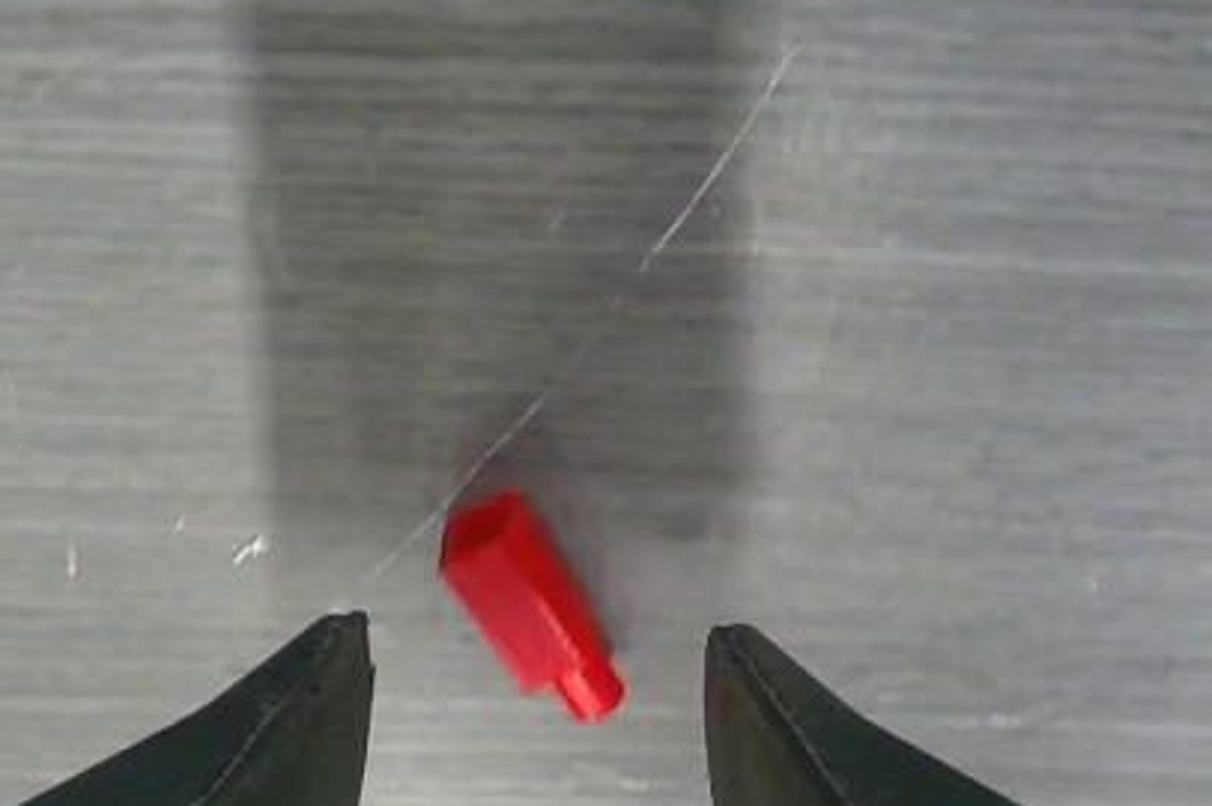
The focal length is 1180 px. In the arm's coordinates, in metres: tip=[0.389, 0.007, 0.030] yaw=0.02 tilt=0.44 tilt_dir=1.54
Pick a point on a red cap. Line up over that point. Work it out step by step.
Red cap: at (503, 562)
Going straight down, the gripper lands at: (533, 619)
Gap right in the image: about -0.004 m
Gap up in the image: about 0.008 m
Image right, in the arm's axes = (cos(yaw), sin(yaw)) = (cos(0.02), sin(0.02)) = (1.000, 0.020)
Image up, in the arm's axes = (-sin(yaw), cos(yaw)) = (-0.020, 1.000)
Move = gap right * image right + gap up * image up = -0.004 * (1.000, 0.020) + 0.008 * (-0.020, 1.000) = (-0.004, 0.008) m
New position = tip + move = (0.389, 0.007) + (-0.004, 0.008) = (0.385, 0.015) m
Distance to move = sqrt((-0.004)^2 + 0.008^2) = 0.009 m
Lined up before the move (within 0.02 m)? 0.009 < 0.02, so yes
